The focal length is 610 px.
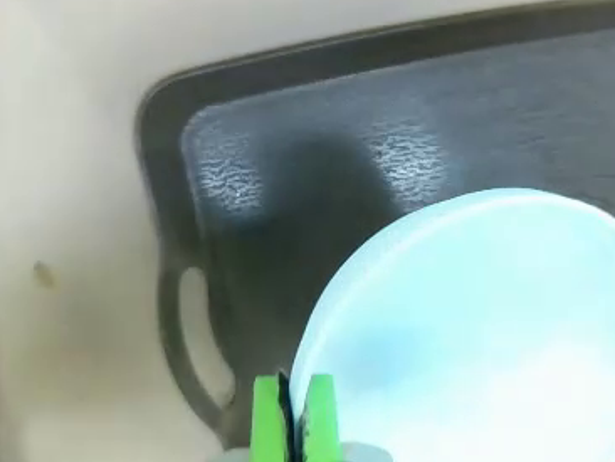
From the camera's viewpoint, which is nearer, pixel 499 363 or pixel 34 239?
pixel 499 363

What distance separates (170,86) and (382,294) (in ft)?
0.62

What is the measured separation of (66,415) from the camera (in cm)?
35.8

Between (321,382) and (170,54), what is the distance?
0.24 meters

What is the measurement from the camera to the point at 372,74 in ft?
1.07

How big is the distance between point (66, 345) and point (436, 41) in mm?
279

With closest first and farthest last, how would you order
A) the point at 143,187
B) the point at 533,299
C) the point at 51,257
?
1. the point at 533,299
2. the point at 143,187
3. the point at 51,257

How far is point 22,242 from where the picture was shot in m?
0.34

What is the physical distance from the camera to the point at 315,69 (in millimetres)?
316

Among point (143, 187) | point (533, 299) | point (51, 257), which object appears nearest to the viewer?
point (533, 299)

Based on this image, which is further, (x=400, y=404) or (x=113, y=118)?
(x=113, y=118)

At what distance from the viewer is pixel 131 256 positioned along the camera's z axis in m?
0.34

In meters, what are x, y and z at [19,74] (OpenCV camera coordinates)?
(-0.166, -0.089, 0.316)

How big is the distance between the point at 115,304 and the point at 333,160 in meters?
0.15

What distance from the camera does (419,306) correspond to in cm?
16.0

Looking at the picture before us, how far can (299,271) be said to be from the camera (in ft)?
1.14

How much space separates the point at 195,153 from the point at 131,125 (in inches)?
1.58

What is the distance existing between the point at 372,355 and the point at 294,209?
0.18m

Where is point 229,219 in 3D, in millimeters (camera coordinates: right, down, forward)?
(-44, -7, 338)

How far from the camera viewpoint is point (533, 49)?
0.33 meters

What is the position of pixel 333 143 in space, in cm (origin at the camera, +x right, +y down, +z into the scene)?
(1.4, -4.8, 33.4)

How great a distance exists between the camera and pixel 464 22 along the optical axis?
0.30 m

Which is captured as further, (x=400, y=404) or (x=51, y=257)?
(x=51, y=257)
